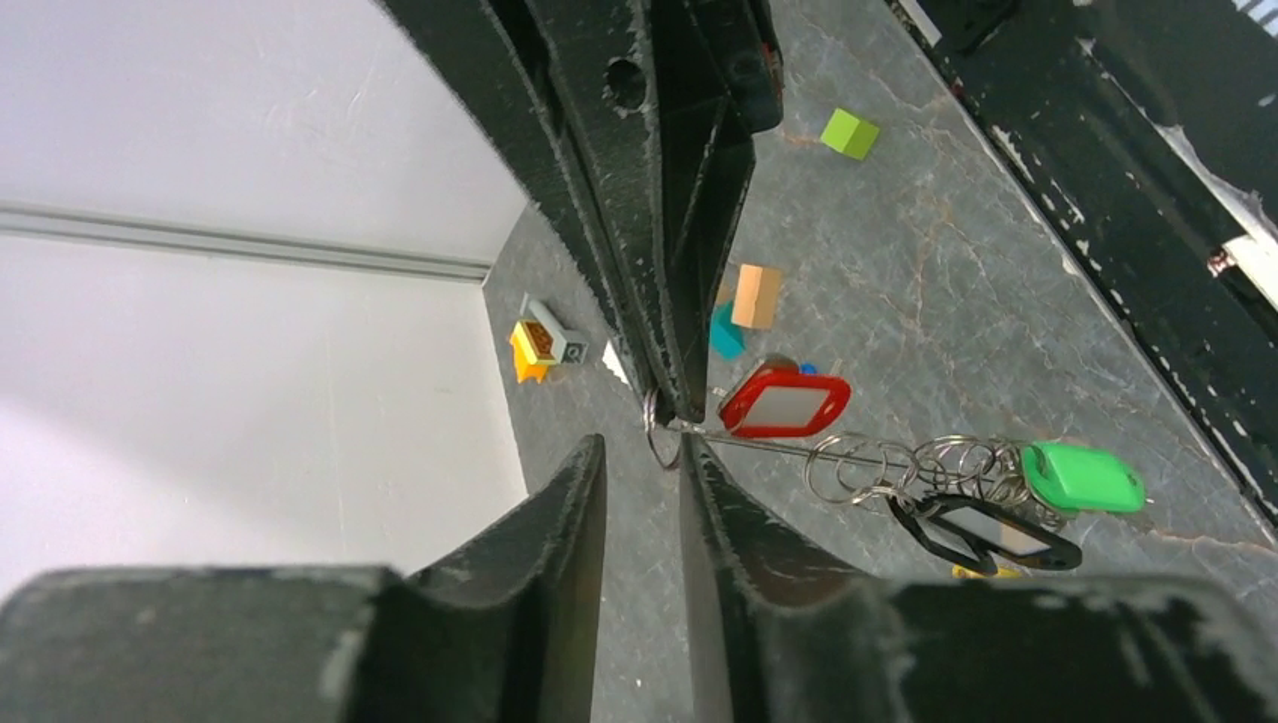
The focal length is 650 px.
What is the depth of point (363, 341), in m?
0.92
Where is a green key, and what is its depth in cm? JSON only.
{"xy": [1079, 478], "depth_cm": 20.0}
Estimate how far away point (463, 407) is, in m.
0.95
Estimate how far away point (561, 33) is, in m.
0.12
